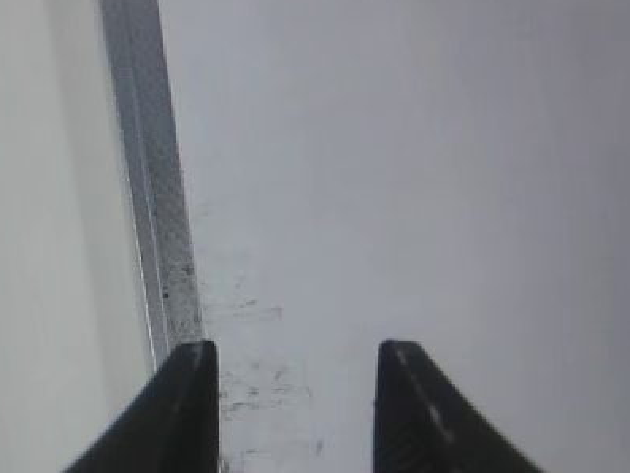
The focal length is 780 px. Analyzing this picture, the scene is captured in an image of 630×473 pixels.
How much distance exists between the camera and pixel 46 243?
24.0cm

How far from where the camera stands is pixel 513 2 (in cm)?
26.5

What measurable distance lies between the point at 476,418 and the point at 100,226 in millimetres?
172

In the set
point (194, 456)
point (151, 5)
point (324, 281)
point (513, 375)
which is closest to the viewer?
point (194, 456)

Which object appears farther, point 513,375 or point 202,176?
point 513,375

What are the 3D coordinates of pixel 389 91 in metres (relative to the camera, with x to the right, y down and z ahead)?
(0.025, -0.048, 0.259)

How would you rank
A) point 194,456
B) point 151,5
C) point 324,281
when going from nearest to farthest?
point 194,456
point 151,5
point 324,281

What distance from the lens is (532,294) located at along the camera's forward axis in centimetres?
28.0

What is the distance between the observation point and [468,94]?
265 millimetres

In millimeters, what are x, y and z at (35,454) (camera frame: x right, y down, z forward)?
(-87, 68, 247)

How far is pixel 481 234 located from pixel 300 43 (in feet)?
0.297

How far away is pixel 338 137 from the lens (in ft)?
0.842

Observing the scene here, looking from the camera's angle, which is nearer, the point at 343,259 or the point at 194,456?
the point at 194,456

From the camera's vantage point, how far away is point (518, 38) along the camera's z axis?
0.267 m

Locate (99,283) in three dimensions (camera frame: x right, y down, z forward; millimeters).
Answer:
(-68, 15, 245)

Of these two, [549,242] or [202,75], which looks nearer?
[202,75]

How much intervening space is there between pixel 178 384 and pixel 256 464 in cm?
17.3

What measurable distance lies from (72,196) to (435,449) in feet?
0.589

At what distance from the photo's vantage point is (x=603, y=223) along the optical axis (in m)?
0.283

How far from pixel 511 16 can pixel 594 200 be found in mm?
71

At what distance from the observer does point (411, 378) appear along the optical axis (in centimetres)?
10.4

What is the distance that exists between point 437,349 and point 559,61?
0.108m

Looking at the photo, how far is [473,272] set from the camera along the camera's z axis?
0.898 feet
